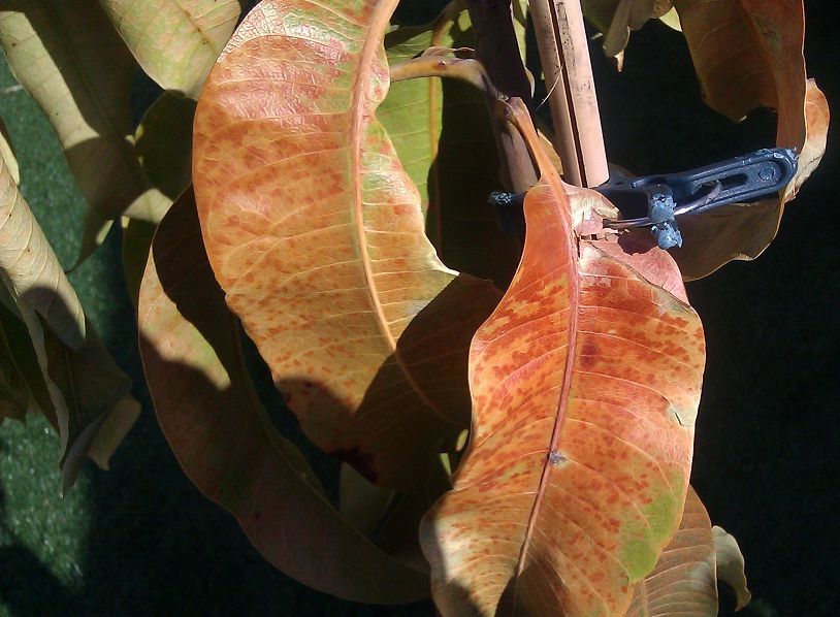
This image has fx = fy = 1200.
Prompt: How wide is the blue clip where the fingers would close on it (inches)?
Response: 0.5

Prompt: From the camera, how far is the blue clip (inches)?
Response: 13.2

